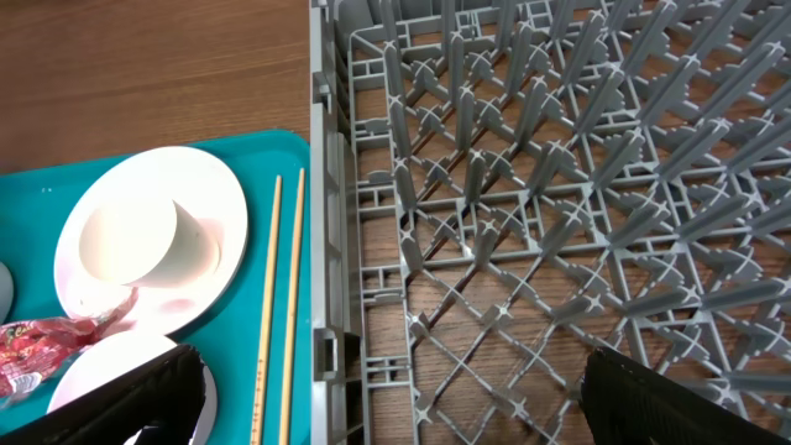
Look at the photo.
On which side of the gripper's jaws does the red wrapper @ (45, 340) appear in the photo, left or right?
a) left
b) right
a
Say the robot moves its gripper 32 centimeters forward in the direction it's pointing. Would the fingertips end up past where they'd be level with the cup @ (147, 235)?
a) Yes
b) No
a
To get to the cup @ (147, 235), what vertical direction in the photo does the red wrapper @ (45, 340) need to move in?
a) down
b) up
b
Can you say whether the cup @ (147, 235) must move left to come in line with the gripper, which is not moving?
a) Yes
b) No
b
